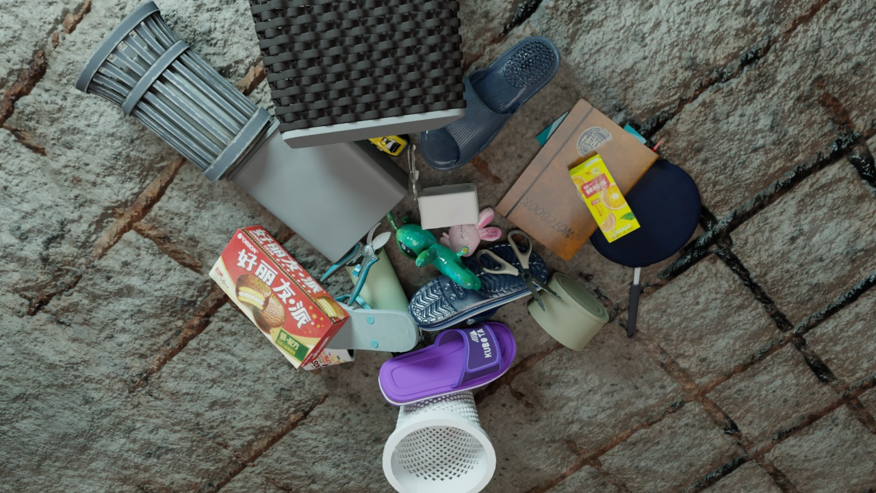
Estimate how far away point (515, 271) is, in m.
1.054
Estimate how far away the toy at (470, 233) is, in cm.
109.0
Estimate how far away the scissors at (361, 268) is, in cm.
104.6
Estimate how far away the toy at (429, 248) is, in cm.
104.0
